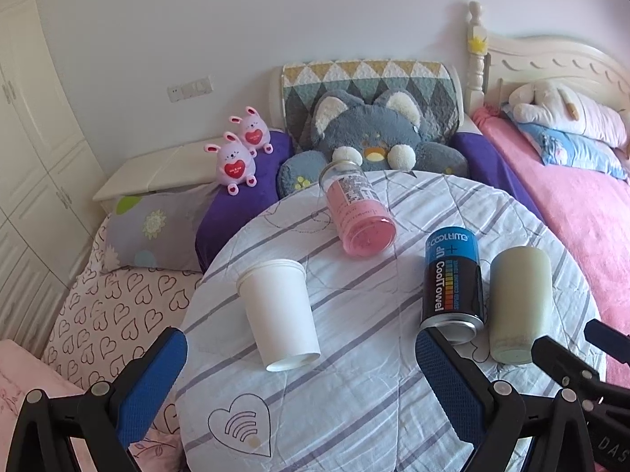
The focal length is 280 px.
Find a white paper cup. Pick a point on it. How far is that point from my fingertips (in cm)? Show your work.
Where the fingertips would meet: at (299, 322), depth ≈ 13.1 cm
White paper cup: at (279, 312), depth ≈ 24.2 cm
Ahead = object depth − fingertip depth = 24.2 − 13.1 = 11.1 cm
Right of the fingertips ≈ -1.8 cm
Down from the fingertips ≈ 2.1 cm
Distance = √(ahead² + right² + down²) = √(11.1² + (-1.8)² + 2.1²) = 11.4 cm
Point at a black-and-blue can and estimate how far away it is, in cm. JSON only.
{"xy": [453, 287], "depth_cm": 22.4}
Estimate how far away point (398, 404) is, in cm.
21.5
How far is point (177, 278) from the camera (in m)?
0.953
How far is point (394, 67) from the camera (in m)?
0.843
